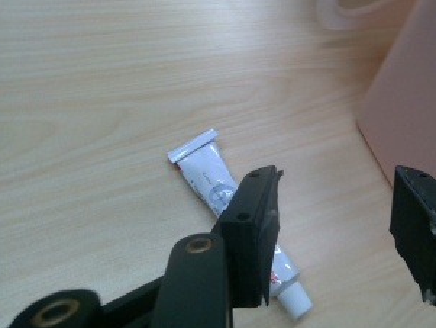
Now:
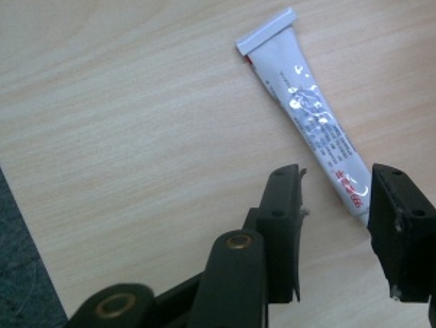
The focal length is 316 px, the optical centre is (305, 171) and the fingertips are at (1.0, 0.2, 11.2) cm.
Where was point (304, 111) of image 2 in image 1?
[222, 201]
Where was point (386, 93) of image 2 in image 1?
[297, 190]
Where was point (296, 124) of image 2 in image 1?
[215, 213]
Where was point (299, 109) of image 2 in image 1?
[218, 200]
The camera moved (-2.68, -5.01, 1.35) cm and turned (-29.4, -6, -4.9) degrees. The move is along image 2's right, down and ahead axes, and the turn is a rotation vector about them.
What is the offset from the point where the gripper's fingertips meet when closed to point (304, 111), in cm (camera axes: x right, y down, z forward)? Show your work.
Same point in image 1: (222, 201)
Lens distortion: small
Without the rotation = (222, 201) rotated by (29.4, 6, 4.9) degrees = (256, 25)
Disparity in y = 25 - 111 = -86 px
Pixels from centre = 25 - 171 = -146 px
Depth = (focal length * move down - pixels from centre * move ahead) / disparity = (316 * (-5.01) - (-146) * 1.35) / (-86) = (-1583.16 - (-197.1)) / (-86) = -1386.06 / (-86) = 16.1 cm
Right of the camera = (x - centre x) * depth / focal length = (304 - 305) * 16.1 / 316 = -0.1 cm
Down from the camera = (y - centre y) * depth / focal length = (111 - 171) * 16.1 / 316 = -3.1 cm
From the fingertips = (right, down, depth) - fingertips = (-0.1, -3.1, 16.1) - (1.0, 0.2, 11.2) = (-1.1, -3.3, 4.9) cm
Would closing now pinch that exact spot? no
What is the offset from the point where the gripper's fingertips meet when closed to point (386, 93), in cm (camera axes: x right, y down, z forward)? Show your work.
Same point in image 1: (297, 190)
Lens distortion: small
Without the rotation = (297, 190) rotated by (29.4, 6, 4.9) degrees = (338, 18)
Disparity in y = 18 - 93 = -75 px
Pixels from centre = 18 - 171 = -153 px
Depth = (focal length * move down - pixels from centre * move ahead) / disparity = (316 * (-5.01) - (-153) * 1.35) / (-75) = (-1583.16 - (-206.55)) / (-75) = -1376.61 / (-75) = 18.4 cm
Right of the camera = (x - centre x) * depth / focal length = (386 - 305) * 18.4 / 316 = 4.7 cm
Down from the camera = (y - centre y) * depth / focal length = (93 - 171) * 18.4 / 316 = -4.5 cm
From the fingertips = (right, down, depth) - fingertips = (4.7, -4.5, 18.4) - (1.0, 0.2, 11.2) = (3.7, -4.7, 7.2) cm
Would closing now pinch that exact spot? no
